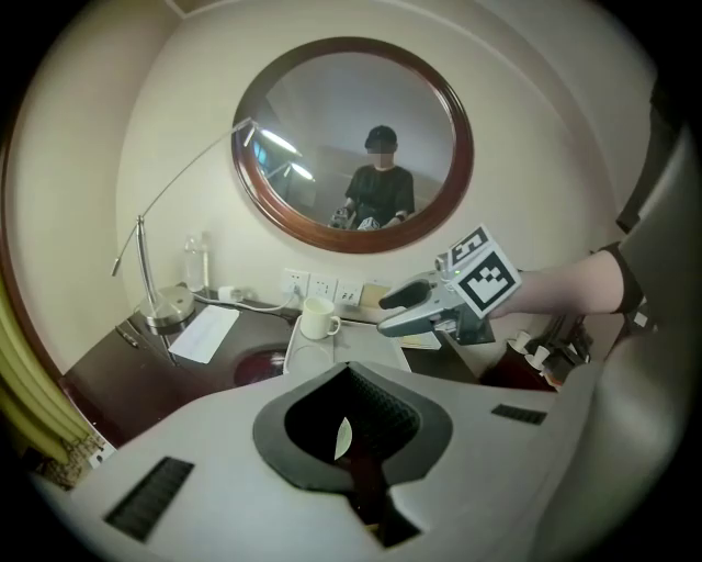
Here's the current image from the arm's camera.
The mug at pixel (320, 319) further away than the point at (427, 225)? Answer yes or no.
No.

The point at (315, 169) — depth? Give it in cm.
44 cm.

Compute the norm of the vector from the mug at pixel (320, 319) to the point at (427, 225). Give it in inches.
17 in.

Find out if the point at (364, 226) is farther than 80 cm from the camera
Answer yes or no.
No.

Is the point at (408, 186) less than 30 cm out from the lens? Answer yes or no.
No.

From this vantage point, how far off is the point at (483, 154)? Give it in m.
0.44 m.

